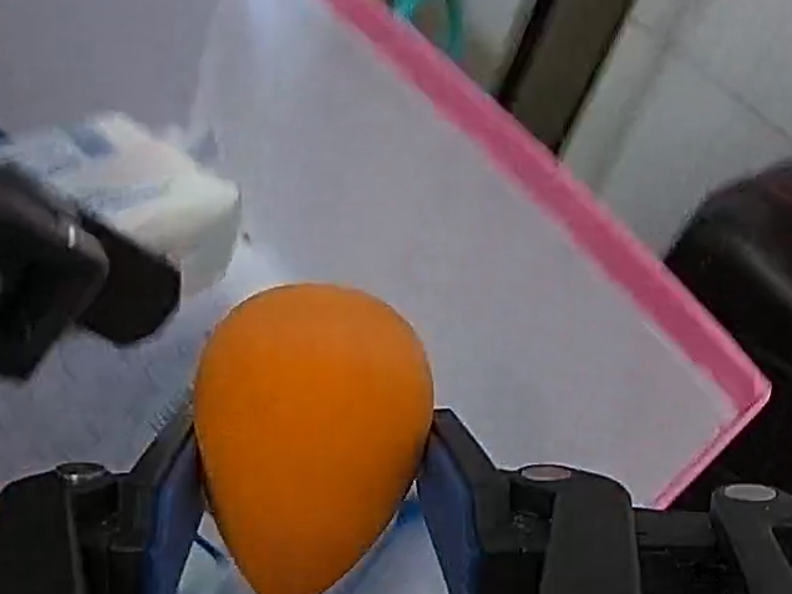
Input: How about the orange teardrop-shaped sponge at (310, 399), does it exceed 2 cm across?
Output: Yes.
